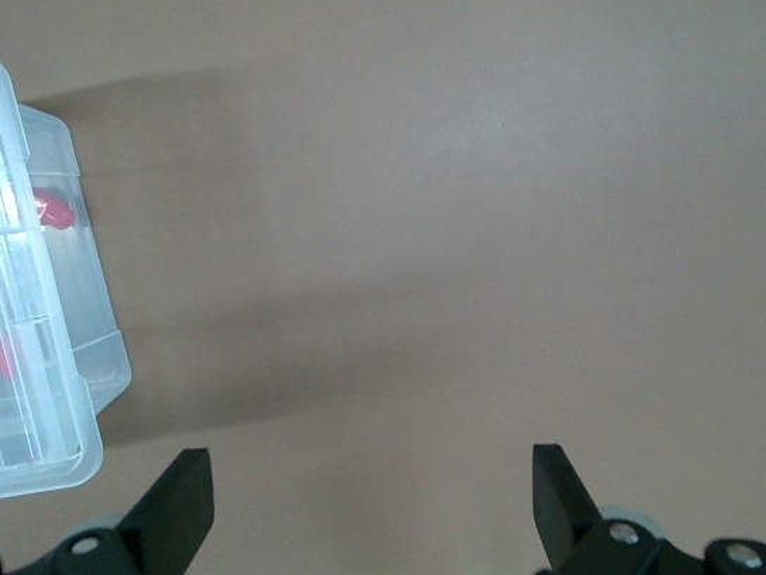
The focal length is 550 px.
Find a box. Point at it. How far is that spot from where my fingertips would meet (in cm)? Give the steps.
Where the fingertips would meet: pixel (373, 455), depth ≈ 16.4 cm
Box: pixel (41, 354), depth ≈ 49.9 cm
Ahead = object depth - fingertip depth = 49.9 - 16.4 = 33.5 cm
Right of the fingertips ≈ -32.9 cm
Down from the fingertips ≈ 3.0 cm
Straight-line distance = √(ahead² + right² + down²) = √(33.5² + (-32.9)² + 3.0²) = 47.0 cm
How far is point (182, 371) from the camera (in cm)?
66.4
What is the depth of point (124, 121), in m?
0.631
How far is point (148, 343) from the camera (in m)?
0.662
